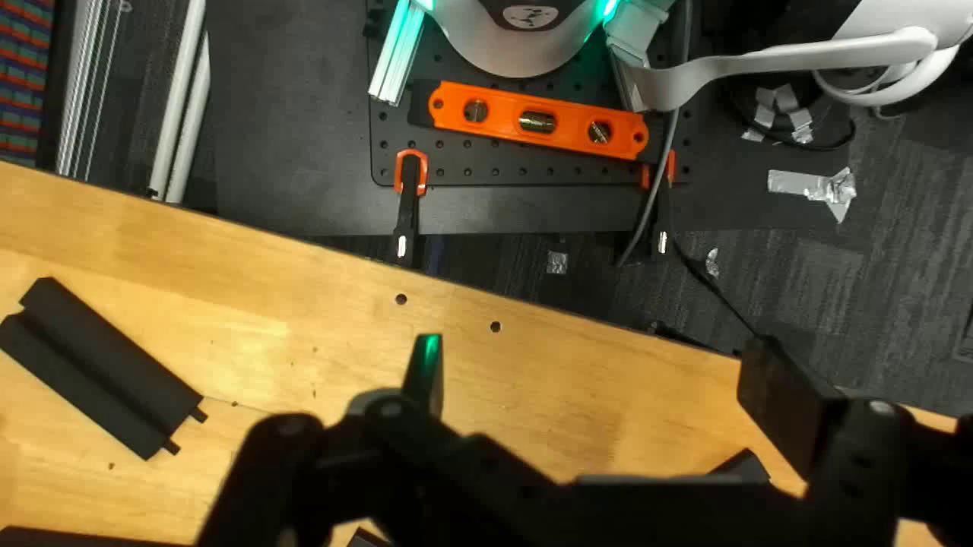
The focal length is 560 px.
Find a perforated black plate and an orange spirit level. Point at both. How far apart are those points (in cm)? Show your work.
Perforated black plate: at (456, 161), depth ~ 52.0 cm
Orange spirit level: at (537, 120), depth ~ 50.0 cm
Offset across the image ~ 8.1 cm
Depth offset = 52.0 - 50.0 = 2.0 cm
Distance = sqrt(offset across the image**2 + depth offset**2) = sqrt(8.1**2 + 2.0**2) = 8.3 cm
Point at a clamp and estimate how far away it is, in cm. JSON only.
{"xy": [408, 202], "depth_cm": 50.1}
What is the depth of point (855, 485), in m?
0.086
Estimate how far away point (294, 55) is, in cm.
52.0
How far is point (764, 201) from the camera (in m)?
0.538
